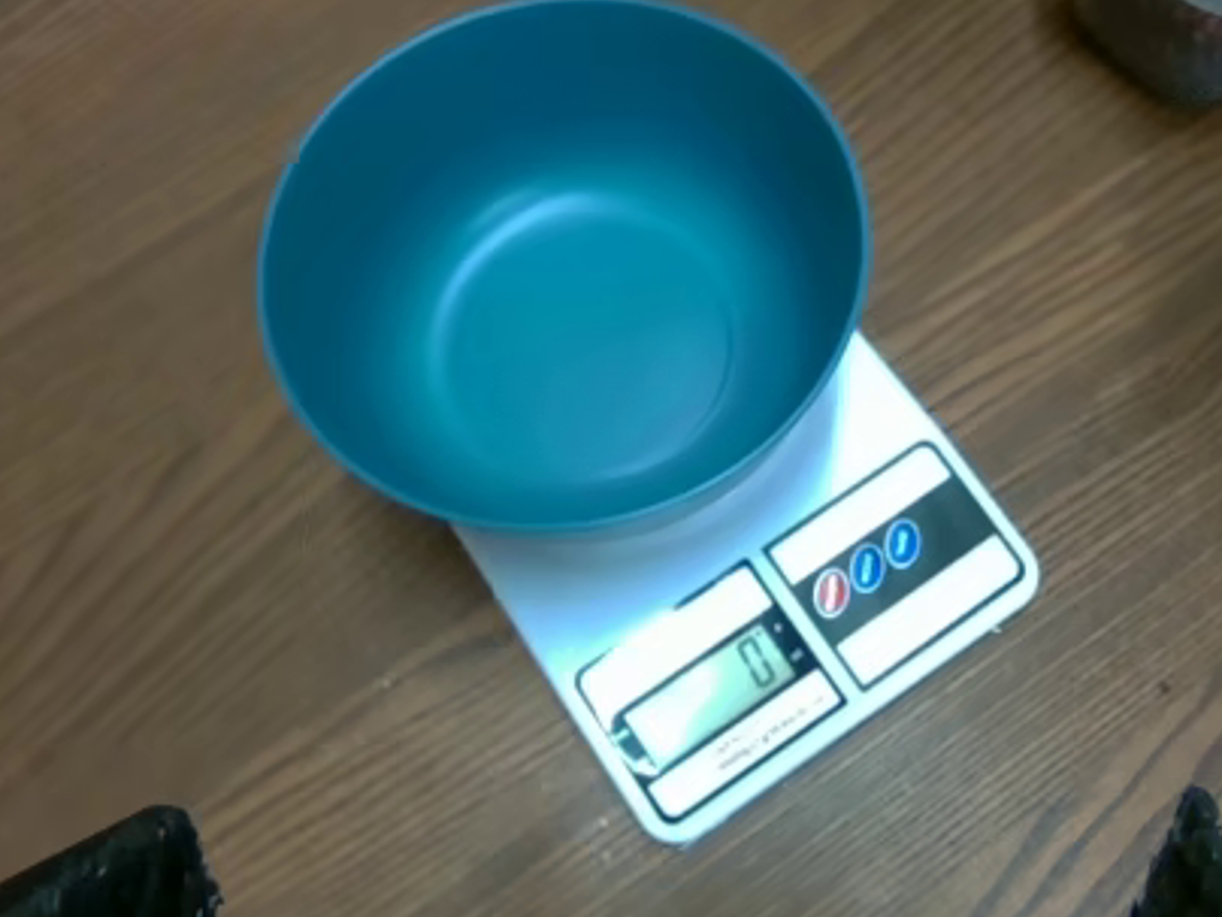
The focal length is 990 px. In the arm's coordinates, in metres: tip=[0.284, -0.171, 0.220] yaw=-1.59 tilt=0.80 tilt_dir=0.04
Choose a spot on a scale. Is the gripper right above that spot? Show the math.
Scale: at (730, 631)
Spot straight below the gripper: (724, 869)
Error right in the image ≈ 0.003 m
Error up in the image ≈ 0.072 m
Image right, in the arm's axes = (cos(yaw), sin(yaw)) = (cos(-1.59), sin(-1.59)) = (-0.019, -1.000)
Image up, in the arm's axes = (-sin(yaw), cos(yaw)) = (1.000, -0.019)
Move = error right * image right + error up * image up = 0.003 * (-0.019, -1.000) + 0.072 * (1.000, -0.019) = (0.072, -0.004) m
Goal = tip + move = (0.284, -0.171) + (0.072, -0.004) = (0.356, -0.175) m
Length of the move = sqrt(0.072^2 + (-0.004)^2) = 0.072 m
Lined up (within 0.02 m)? 0.072 >= 0.02, so no
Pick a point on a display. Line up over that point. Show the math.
Display: at (691, 709)
Spot straight below the gripper: (724, 869)
Error right in the image ≈ -0.010 m
Error up in the image ≈ 0.047 m
Image right, in the arm's axes = (cos(yaw), sin(yaw)) = (cos(-1.59), sin(-1.59)) = (-0.019, -1.000)
Image up, in the arm's axes = (-sin(yaw), cos(yaw)) = (1.000, -0.019)
Move = error right * image right + error up * image up = -0.010 * (-0.019, -1.000) + 0.047 * (1.000, -0.019) = (0.047, 0.009) m
Goal = tip + move = (0.284, -0.171) + (0.047, 0.009) = (0.331, -0.162) m
Length of the move = sqrt(0.047^2 + 0.009^2) = 0.048 m
Lined up before moving (within 0.02 m)? 0.048 >= 0.02, so no
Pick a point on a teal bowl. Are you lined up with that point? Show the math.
Teal bowl: at (561, 276)
Spot straight below the gripper: (724, 869)
Error right in the image ≈ -0.055 m
Error up in the image ≈ 0.189 m
Image right, in the arm's axes = (cos(yaw), sin(yaw)) = (cos(-1.59), sin(-1.59)) = (-0.019, -1.000)
Image up, in the arm's axes = (-sin(yaw), cos(yaw)) = (1.000, -0.019)
Move = error right * image right + error up * image up = -0.055 * (-0.019, -1.000) + 0.189 * (1.000, -0.019) = (0.190, 0.051) m
Goal = tip + move = (0.284, -0.171) + (0.190, 0.051) = (0.474, -0.120) m
Length of the move = sqrt(0.190^2 + 0.051^2) = 0.197 m
Lined up (within 0.02 m)? 0.197 >= 0.02, so no
